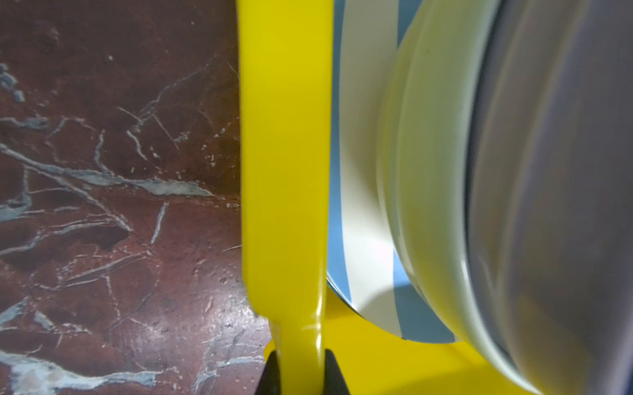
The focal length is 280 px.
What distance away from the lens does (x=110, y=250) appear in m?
0.136

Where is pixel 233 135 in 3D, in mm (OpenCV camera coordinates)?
(-45, -31, 149)

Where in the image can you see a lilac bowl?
(571,171)

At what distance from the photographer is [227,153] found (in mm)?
150

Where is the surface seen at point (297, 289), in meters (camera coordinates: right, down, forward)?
(-0.005, 0.021, 0.068)

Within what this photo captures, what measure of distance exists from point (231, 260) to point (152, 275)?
0.042 meters

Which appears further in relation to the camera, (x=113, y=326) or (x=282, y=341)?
(x=113, y=326)

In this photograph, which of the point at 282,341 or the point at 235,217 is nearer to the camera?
the point at 282,341

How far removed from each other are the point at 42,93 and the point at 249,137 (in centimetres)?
12.4

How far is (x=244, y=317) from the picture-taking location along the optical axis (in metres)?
0.167

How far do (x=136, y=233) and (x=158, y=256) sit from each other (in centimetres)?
1.6

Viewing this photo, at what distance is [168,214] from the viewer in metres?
0.144

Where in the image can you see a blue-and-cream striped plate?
(364, 128)

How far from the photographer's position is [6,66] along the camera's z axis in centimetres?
11.2

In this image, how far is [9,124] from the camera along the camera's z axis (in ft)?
0.378

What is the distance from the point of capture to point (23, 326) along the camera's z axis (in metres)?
0.127

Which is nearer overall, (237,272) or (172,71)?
(172,71)

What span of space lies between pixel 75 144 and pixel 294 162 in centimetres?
12.5

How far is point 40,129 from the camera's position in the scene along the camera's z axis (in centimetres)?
11.9

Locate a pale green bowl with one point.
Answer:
[420,171]
